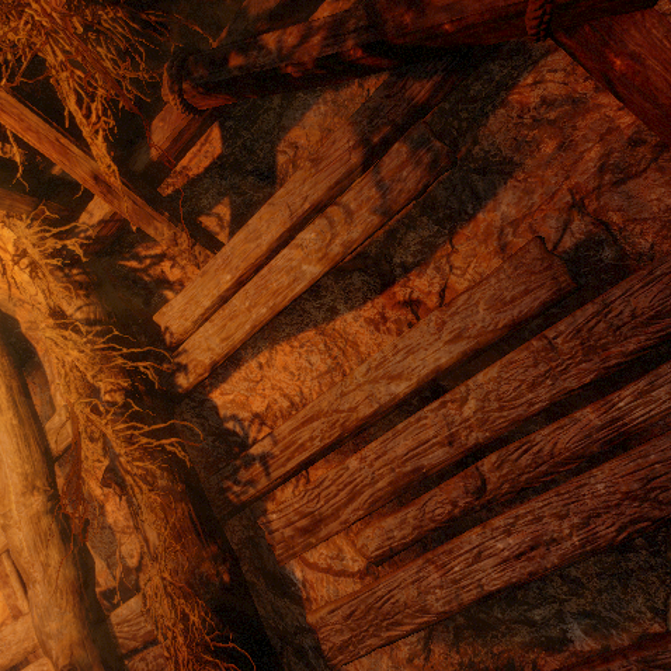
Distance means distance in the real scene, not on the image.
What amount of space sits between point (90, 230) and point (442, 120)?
2.04m

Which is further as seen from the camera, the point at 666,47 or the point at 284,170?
the point at 284,170

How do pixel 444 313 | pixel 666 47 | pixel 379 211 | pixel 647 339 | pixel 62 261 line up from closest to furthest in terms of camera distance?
1. pixel 666 47
2. pixel 647 339
3. pixel 444 313
4. pixel 379 211
5. pixel 62 261

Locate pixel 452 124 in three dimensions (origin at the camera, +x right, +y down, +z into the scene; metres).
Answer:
(0.58, -1.07, 2.27)

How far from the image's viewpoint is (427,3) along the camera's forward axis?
4.96 feet

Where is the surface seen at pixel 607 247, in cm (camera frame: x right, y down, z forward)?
(105, -34, 180)

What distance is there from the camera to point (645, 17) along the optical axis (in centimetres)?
138

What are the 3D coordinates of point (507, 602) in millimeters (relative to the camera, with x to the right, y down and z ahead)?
(747, 1170, 2065)

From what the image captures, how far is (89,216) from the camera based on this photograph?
2517 mm

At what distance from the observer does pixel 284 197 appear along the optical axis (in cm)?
224

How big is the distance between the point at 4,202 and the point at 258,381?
65.6 inches

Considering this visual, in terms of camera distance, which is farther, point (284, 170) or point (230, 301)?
point (284, 170)

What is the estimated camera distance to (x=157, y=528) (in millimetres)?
2109

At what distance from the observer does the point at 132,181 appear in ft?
7.46

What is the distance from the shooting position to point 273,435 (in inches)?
88.2

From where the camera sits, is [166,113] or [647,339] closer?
[647,339]

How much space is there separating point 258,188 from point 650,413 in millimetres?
2316

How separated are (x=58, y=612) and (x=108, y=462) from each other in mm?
1048

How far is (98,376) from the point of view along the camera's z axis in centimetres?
238

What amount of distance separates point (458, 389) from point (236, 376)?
124cm

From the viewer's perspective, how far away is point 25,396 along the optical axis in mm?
3018

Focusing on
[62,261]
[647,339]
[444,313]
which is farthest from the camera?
[62,261]

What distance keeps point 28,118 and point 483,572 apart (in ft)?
9.20
